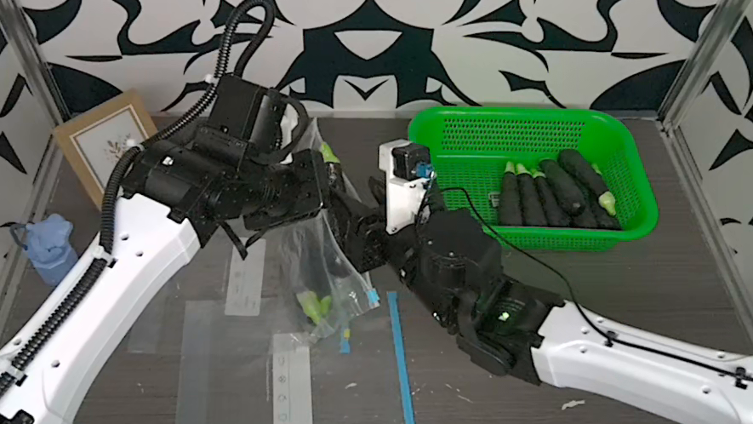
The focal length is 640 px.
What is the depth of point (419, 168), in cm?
62.8
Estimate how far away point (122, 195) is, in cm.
50.5
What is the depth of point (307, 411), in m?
0.88
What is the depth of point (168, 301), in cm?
98.5
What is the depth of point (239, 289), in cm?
100.1
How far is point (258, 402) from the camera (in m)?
0.89
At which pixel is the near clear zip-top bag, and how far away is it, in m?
(264, 391), 0.897 m
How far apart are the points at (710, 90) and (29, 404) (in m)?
1.19
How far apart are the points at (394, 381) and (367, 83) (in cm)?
56.2
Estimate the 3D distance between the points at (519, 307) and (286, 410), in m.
0.42
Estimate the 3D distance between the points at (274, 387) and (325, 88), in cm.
57.8
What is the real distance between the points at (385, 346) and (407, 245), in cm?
32.4
